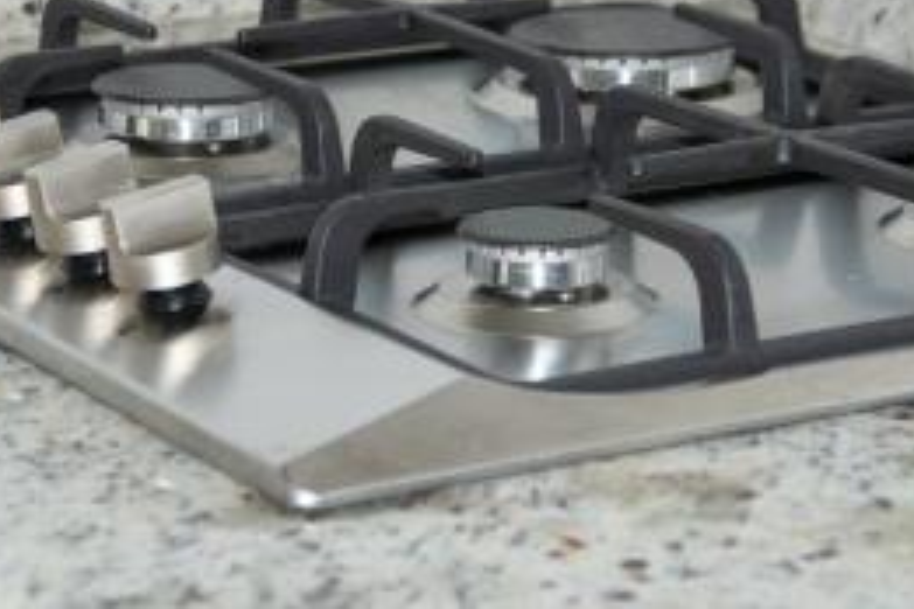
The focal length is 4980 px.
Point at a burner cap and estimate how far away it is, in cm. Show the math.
Pixel: (628, 47)
Edge pixels: (509, 29), (730, 64)
Size in pixels = √((730 − 509)² + (64 − 29)²) = 224 px
Actual size ≈ 9.4 cm
Depth = focal length × actual size ÷ size in pixels = 4980 × 9.4 ÷ 224 = 209.0 cm
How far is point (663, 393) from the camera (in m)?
1.688
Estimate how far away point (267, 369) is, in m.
1.717
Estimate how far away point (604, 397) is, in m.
1.681
